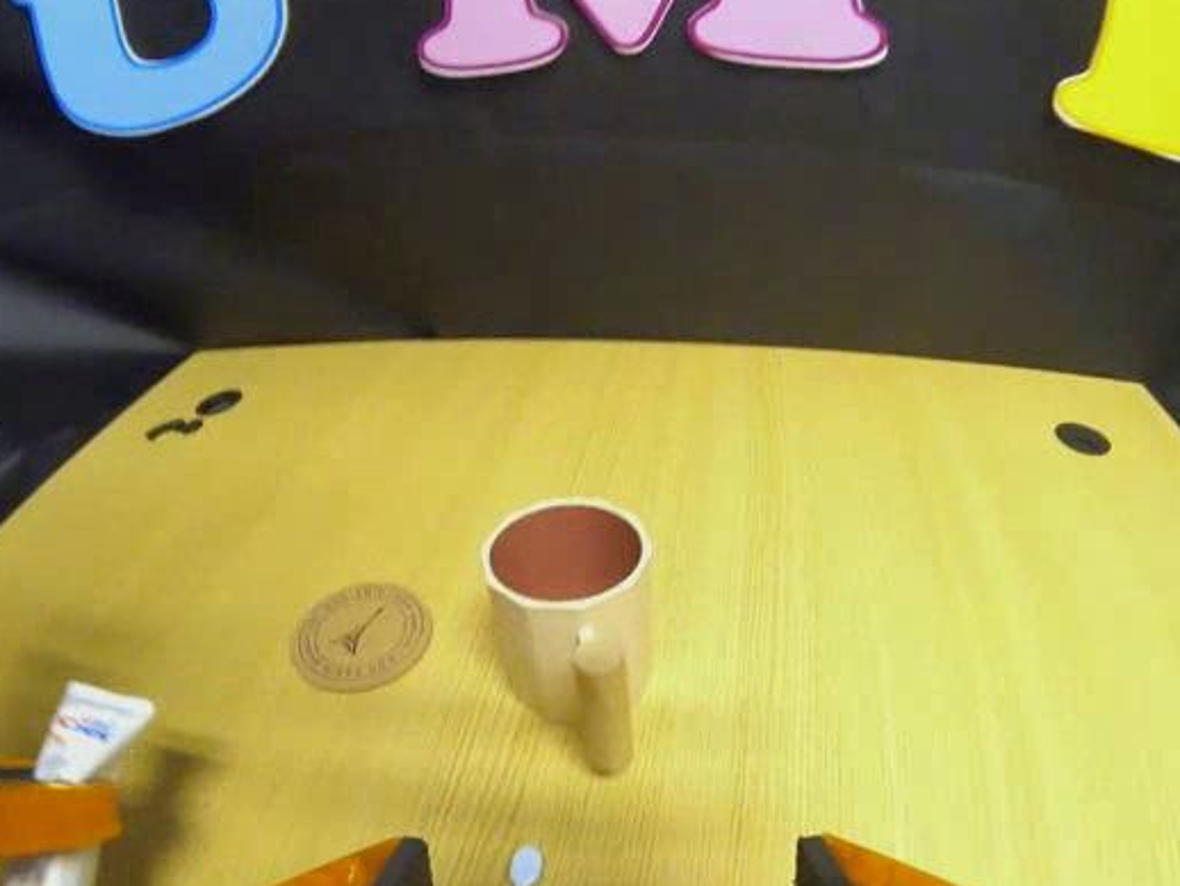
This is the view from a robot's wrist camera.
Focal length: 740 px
1. If you set aside whichever of the beige cup and the toothpaste tube is farther from the camera, is the beige cup what remains?
No
2. If a person described the toothpaste tube as being to the left of the beige cup here, did they make an error?
No
3. Under the convention that brightness falls off with distance from the lens in a depth image, which object shows up more brightly, the beige cup or the toothpaste tube?
The toothpaste tube
4. Starting from the centre of the picture, which direction leads toward the toothpaste tube, right or left?
Left
